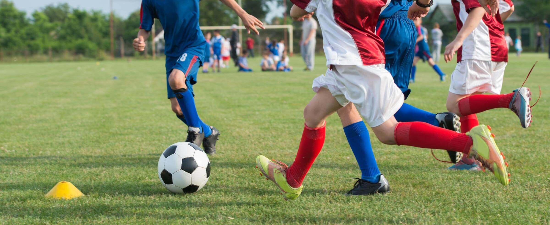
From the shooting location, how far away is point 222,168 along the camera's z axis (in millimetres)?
3885

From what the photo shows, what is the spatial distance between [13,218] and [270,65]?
17752mm

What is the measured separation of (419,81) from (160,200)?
10.4 meters

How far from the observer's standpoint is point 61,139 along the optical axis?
5.43 meters

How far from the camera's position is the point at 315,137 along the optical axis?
2867 mm

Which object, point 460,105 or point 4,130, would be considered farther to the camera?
point 4,130

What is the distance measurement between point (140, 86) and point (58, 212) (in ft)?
34.0

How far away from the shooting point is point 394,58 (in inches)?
131

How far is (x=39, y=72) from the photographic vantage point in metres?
22.0

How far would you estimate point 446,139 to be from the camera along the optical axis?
239 centimetres

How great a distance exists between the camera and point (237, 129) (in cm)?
591

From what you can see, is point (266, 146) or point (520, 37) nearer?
point (266, 146)

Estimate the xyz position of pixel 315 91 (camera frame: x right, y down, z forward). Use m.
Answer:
(0.23, -0.12, 2.72)

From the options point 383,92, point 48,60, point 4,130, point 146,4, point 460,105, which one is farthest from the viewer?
point 48,60

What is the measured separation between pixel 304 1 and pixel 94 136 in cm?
384

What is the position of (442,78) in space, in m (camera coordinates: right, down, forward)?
(4.35, -0.88, 12.17)

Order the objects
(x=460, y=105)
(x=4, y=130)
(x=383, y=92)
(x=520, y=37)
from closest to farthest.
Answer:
(x=383, y=92)
(x=460, y=105)
(x=4, y=130)
(x=520, y=37)

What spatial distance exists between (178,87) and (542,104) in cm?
602

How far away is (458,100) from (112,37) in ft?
155

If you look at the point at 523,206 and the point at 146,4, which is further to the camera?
the point at 146,4

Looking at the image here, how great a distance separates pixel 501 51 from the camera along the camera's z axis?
383 centimetres

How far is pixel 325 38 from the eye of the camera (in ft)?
8.58

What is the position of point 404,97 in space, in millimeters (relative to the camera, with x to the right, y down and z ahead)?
(855, -96, 3098)
